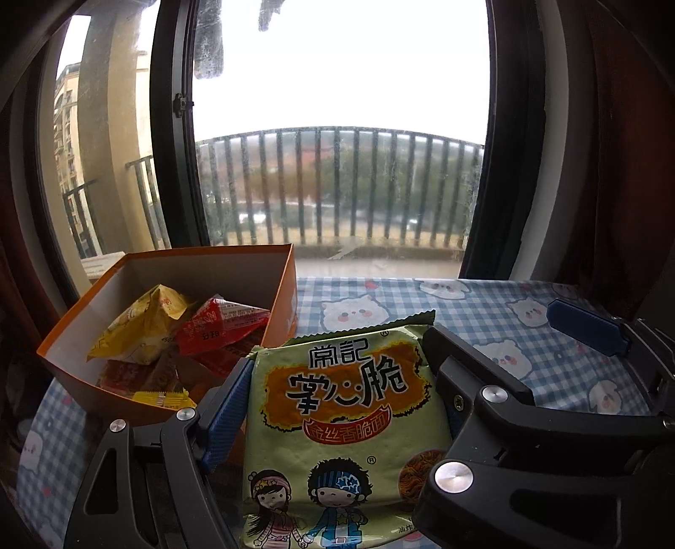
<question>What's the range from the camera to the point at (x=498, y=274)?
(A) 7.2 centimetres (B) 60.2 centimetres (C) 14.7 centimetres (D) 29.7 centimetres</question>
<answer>B</answer>
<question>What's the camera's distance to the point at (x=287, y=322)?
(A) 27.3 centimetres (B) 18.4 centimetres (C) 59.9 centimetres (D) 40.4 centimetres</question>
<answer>A</answer>
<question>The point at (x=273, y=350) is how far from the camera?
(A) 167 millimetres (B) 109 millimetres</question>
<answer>B</answer>
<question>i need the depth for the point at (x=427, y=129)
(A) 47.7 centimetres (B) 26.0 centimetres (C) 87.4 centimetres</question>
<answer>A</answer>
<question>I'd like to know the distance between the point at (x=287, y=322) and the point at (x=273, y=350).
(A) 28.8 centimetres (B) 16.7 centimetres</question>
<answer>B</answer>
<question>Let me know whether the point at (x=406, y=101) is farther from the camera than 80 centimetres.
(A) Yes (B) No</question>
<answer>B</answer>
